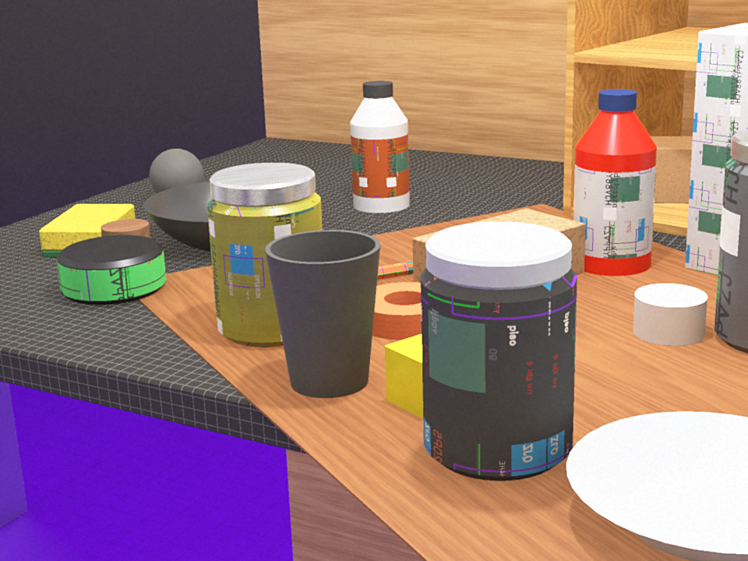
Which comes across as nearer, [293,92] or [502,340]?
[502,340]

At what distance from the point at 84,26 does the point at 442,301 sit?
333.2 cm

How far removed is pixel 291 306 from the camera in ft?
2.277

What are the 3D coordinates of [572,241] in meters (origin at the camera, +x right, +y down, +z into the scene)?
(0.160, -0.032, 0.914)

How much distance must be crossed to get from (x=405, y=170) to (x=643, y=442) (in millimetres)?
575

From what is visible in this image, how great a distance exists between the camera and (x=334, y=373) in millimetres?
708

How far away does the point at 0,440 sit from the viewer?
2.289 m

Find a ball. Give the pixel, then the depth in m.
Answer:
(174, 170), 1.168 m

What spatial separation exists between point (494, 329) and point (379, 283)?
357 mm

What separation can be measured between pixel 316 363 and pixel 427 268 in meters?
0.135

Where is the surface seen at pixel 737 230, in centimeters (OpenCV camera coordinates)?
(23.7, -3.3, 73.9)

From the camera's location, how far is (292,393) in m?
0.723

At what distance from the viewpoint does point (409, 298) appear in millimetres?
849

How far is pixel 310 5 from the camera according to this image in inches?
56.81

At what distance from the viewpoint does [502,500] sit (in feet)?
1.927

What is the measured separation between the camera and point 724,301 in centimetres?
76.3

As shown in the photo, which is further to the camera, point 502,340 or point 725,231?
point 725,231
